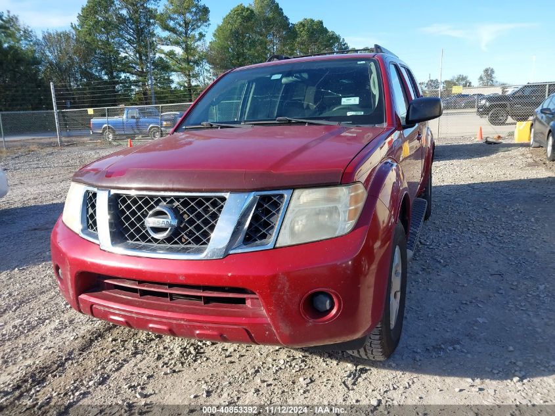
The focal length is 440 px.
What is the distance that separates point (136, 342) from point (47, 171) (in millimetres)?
10785

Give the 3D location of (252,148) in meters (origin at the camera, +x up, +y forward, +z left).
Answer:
(0.32, 2.38, 0.14)

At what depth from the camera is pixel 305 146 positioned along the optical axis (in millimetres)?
2361

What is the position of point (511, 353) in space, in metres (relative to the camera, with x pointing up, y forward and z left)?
(-0.85, 2.54, -1.36)

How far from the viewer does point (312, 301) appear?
1.97m

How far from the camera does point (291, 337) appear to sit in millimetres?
1968

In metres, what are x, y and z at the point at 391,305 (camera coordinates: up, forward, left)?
(-0.53, 2.37, -0.62)

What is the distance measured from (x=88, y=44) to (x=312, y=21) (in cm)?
3236

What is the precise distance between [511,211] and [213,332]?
500cm

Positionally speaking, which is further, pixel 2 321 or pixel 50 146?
pixel 50 146

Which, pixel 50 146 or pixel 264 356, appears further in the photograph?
pixel 50 146

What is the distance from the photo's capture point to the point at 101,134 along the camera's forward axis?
2302cm

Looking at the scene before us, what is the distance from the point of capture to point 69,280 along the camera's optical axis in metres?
2.35

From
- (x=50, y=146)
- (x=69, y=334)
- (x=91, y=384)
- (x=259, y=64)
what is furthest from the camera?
(x=50, y=146)

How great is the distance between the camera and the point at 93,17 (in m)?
42.3

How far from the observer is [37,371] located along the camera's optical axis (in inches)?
99.9

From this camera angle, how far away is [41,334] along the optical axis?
2971 millimetres

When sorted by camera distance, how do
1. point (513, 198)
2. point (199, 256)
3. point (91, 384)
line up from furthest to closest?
point (513, 198) > point (91, 384) > point (199, 256)

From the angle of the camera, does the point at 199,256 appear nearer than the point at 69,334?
Yes

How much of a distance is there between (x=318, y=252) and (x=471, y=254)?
113 inches

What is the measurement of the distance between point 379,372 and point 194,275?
47.9 inches

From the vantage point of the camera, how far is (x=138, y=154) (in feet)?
8.67

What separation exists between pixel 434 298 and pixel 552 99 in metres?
9.21
